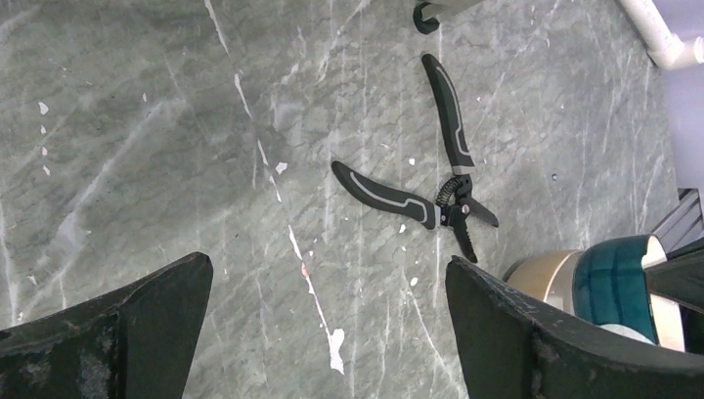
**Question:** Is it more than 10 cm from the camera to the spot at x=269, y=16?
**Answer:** Yes.

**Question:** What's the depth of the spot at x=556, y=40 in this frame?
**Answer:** 45 cm.

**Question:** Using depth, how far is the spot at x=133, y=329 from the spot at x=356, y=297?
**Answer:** 22 cm.

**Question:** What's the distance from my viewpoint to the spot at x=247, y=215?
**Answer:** 26 cm.

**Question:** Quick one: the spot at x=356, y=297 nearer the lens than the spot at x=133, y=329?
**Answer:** No.

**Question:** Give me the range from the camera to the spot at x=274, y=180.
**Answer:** 27 cm.

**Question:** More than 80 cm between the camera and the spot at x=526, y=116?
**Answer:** No.

